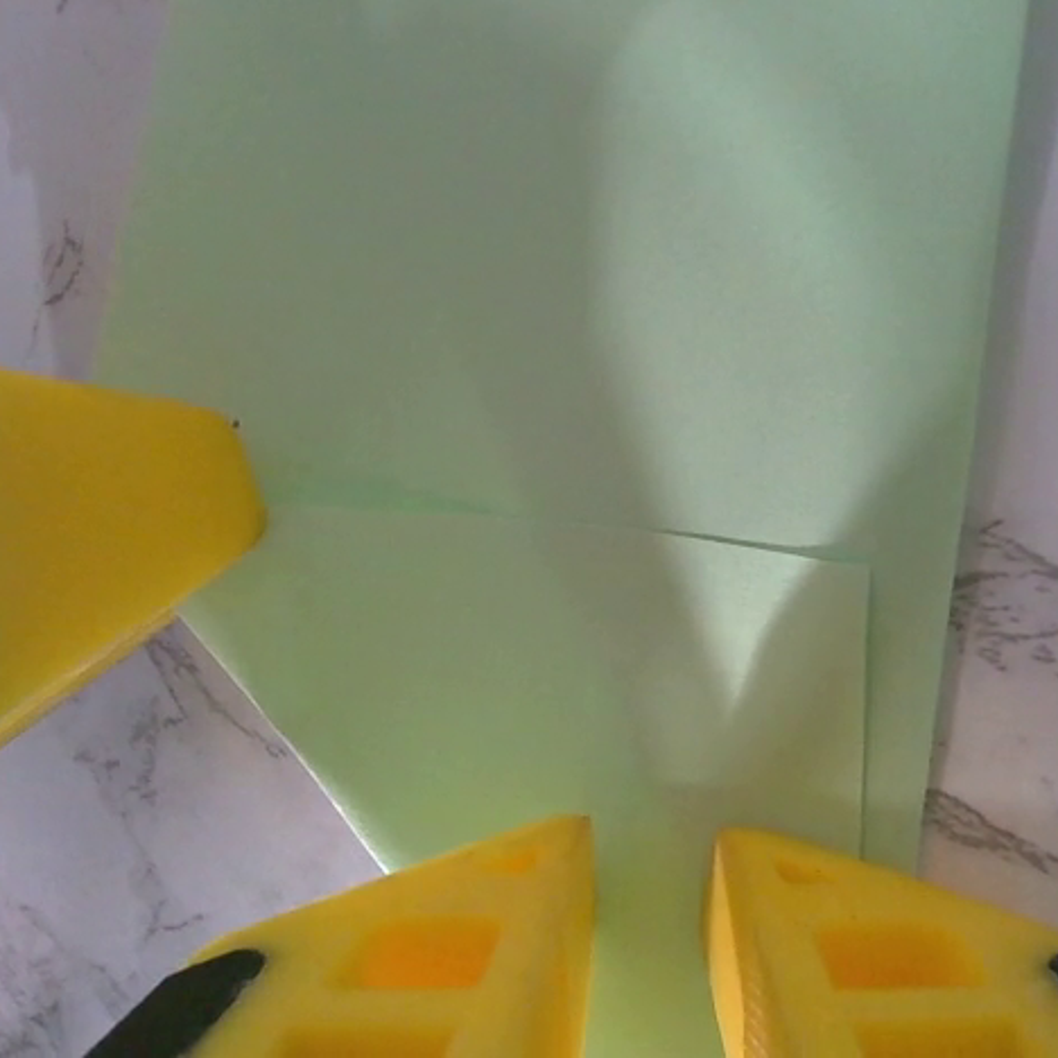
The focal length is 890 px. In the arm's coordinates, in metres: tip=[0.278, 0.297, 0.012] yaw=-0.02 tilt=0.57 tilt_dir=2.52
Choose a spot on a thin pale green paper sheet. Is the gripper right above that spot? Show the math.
Thin pale green paper sheet: at (480, 674)
Where the gripper would land: (667, 862)
Offset right in the picture ≈ -0.023 m
Offset up in the picture ≈ 0.018 m
Picture right, in the arm's axes = (cos(yaw), sin(yaw)) = (cos(-0.02), sin(-0.02)) = (1.000, -0.020)
Picture up, in the arm's axes = (-sin(yaw), cos(yaw)) = (0.020, 1.000)
Move = offset right × picture right + offset up × picture up = -0.023 × (1.000, -0.020) + 0.018 × (0.020, 1.000) = (-0.023, 0.018) m
Goal = tip + move = (0.278, 0.297) + (-0.023, 0.018) = (0.255, 0.315) m
Distance to move = √((-0.023)² + 0.018²) = 0.029 m
Lined up (within 0.02 m)? 0.029 ≥ 0.02, so no
